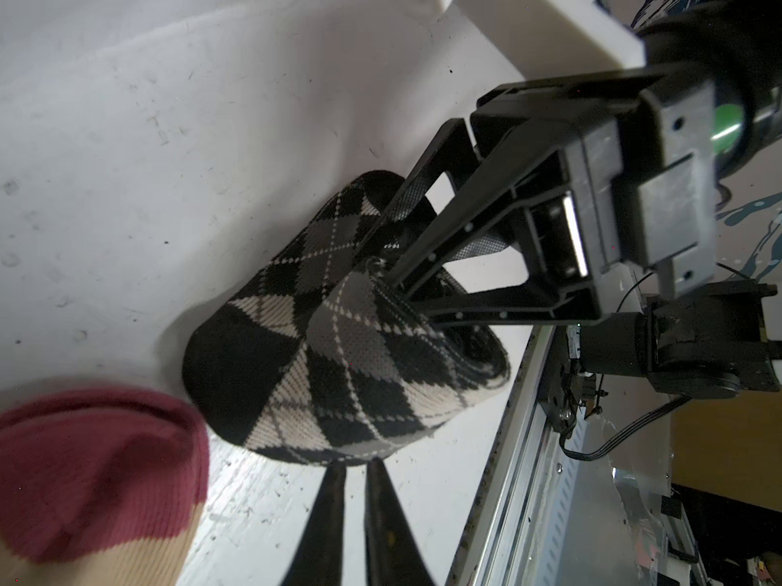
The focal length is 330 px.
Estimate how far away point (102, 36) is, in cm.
11.8
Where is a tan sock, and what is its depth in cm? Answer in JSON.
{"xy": [39, 482], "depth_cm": 9.0}
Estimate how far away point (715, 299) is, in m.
0.272
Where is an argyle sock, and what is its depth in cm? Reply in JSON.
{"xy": [318, 355], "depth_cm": 11.2}
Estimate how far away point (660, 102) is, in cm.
8.1
